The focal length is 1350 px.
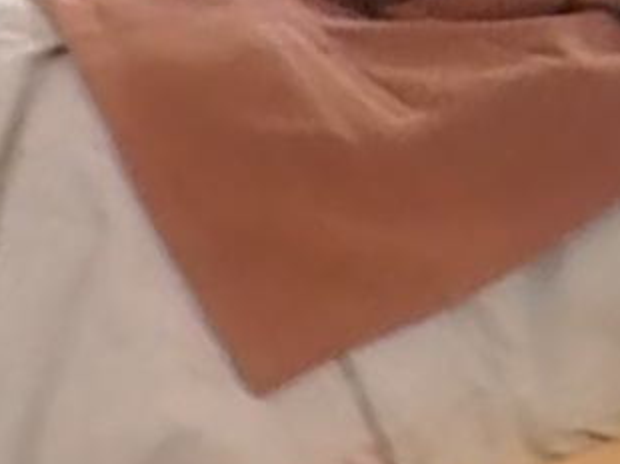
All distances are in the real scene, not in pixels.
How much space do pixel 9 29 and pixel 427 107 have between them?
0.320m

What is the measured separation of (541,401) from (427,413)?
0.276 ft

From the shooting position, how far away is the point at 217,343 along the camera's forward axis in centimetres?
90.5

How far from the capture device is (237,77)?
3.164 ft

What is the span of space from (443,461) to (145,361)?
21.2 cm

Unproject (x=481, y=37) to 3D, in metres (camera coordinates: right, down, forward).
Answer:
(0.127, -0.145, 1.010)

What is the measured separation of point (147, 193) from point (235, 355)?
129 millimetres

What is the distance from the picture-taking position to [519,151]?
0.941 meters

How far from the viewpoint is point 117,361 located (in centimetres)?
88.2

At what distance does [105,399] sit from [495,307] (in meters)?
0.273

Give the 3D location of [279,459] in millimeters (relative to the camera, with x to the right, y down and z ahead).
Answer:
(-20, 150, 891)

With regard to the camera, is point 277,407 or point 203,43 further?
point 203,43

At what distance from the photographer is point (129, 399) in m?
0.879

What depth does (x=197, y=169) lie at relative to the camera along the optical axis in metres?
0.943

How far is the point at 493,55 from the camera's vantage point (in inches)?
38.95

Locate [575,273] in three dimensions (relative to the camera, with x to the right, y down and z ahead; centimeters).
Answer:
(18.5, 2.9, 94.6)

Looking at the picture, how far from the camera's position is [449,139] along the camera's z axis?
3.090 ft

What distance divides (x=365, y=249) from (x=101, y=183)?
0.185 m

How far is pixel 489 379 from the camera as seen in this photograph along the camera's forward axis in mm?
931
